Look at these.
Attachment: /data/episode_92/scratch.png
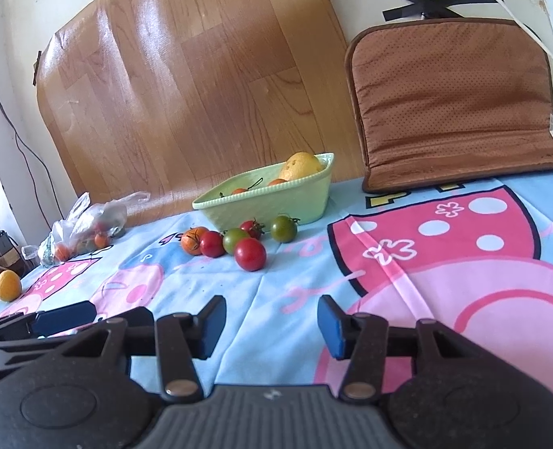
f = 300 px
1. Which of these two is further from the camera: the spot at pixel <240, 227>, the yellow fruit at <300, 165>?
the yellow fruit at <300, 165>
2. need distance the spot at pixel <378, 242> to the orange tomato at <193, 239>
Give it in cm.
approx. 19.6 centimeters
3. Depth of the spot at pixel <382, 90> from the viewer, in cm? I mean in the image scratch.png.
approx. 41.3 centimeters
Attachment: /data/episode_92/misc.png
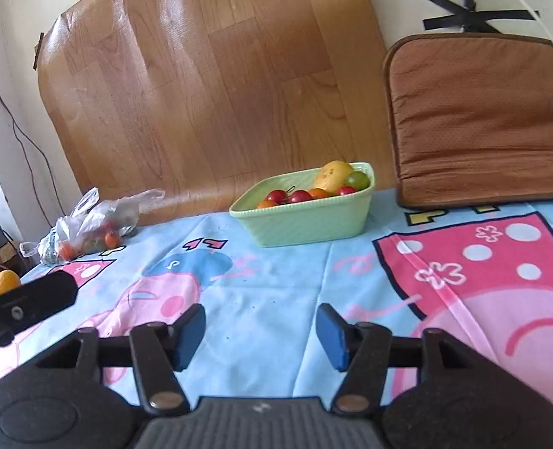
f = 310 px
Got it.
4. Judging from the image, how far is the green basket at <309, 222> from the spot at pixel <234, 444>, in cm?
approx. 29.8 centimeters
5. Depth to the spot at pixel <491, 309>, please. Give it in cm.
approx. 18.2 centimeters
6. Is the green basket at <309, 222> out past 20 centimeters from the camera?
yes
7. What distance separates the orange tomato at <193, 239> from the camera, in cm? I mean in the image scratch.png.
approx. 32.6 centimeters
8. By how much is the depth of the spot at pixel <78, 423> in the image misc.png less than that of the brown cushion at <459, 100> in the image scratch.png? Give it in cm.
33.8 centimeters
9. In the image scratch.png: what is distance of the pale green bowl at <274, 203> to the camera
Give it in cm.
approx. 32.3 centimeters
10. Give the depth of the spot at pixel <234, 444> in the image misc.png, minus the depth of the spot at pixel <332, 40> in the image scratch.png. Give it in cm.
-35.9 centimeters
